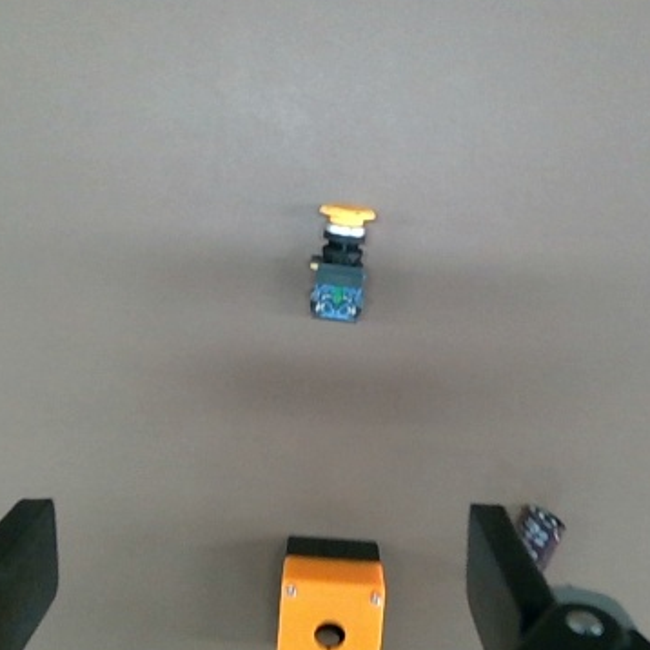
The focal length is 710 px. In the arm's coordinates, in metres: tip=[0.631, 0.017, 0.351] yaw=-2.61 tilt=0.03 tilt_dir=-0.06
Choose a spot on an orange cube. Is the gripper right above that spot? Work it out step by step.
Orange cube: at (331, 612)
Spot straight below the gripper: (308, 305)
Error right in the image ≈ 0.014 m
Error up in the image ≈ -0.210 m
Image right, in the arm's axes = (cos(yaw), sin(yaw)) = (cos(-2.61), sin(-2.61)) = (-0.862, -0.507)
Image up, in the arm's axes = (-sin(yaw), cos(yaw)) = (0.507, -0.862)
Move = error right × image right + error up × image up = 0.014 × (-0.862, -0.507) + (-0.210) × (0.507, -0.862) = (-0.119, 0.174) m
New position = tip + move = (0.631, 0.017) + (-0.119, 0.174) = (0.512, 0.191) m
Distance to move = √((-0.119)² + 0.174²) = 0.211 m
Lined up (within 0.02 m)? 0.211 ≥ 0.02, so no
